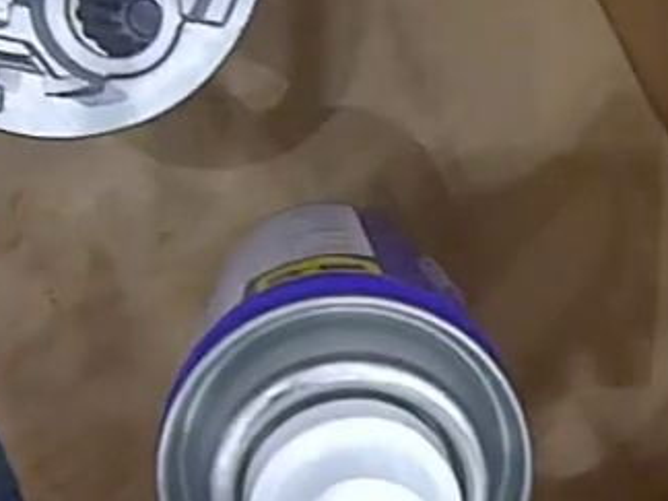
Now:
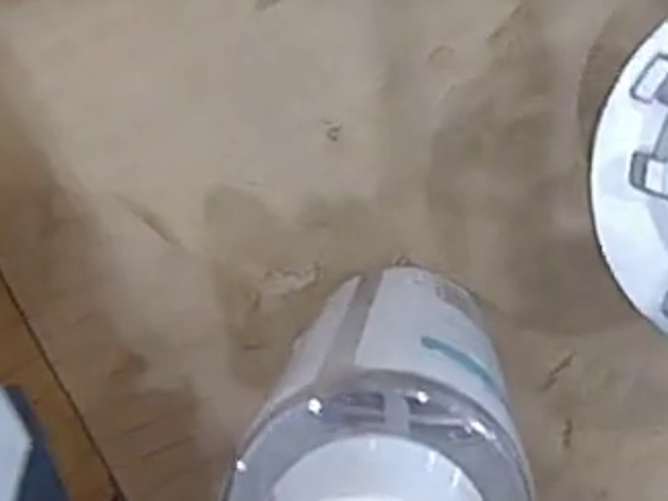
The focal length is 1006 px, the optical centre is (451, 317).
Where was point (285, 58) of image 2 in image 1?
out of view
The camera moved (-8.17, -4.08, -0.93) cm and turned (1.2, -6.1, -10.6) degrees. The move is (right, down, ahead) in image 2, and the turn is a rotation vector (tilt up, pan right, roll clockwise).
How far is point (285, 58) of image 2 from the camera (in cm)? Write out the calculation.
Same point in image 1: out of view, so can't triangulate
Depth ≈ 19.9 cm
